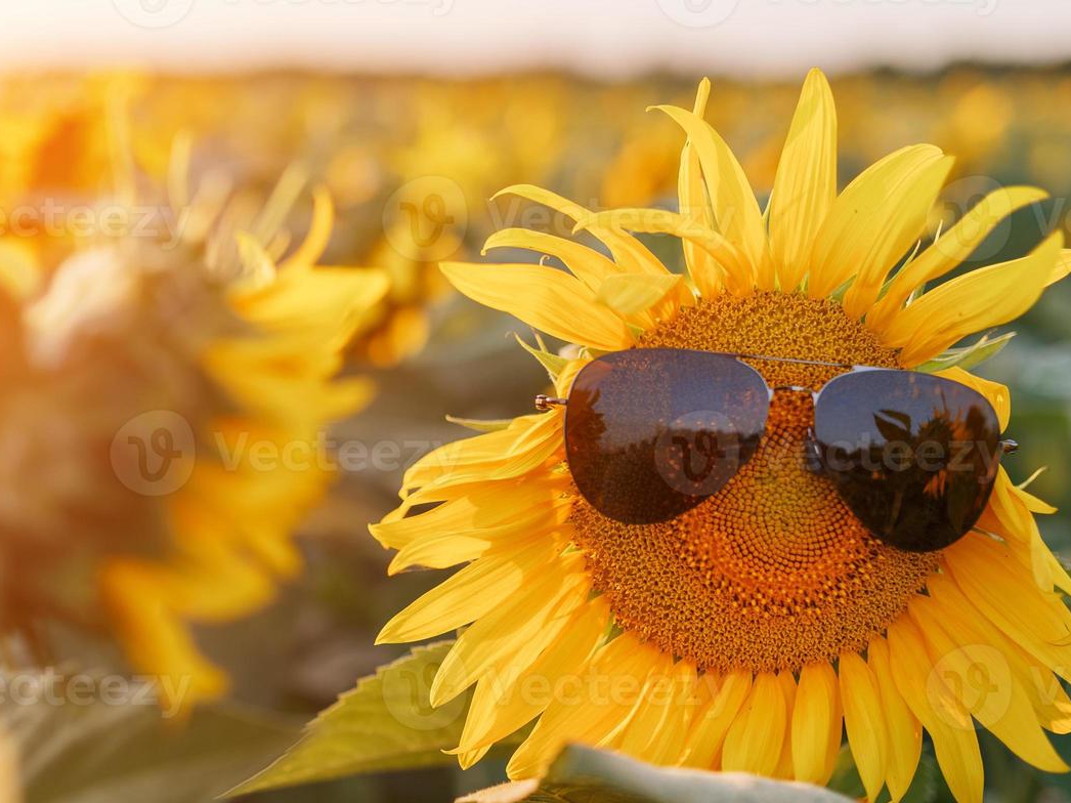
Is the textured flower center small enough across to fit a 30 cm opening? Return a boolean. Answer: True
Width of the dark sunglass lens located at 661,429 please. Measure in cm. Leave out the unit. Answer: 6.2
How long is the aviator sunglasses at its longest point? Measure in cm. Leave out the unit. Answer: 14.0
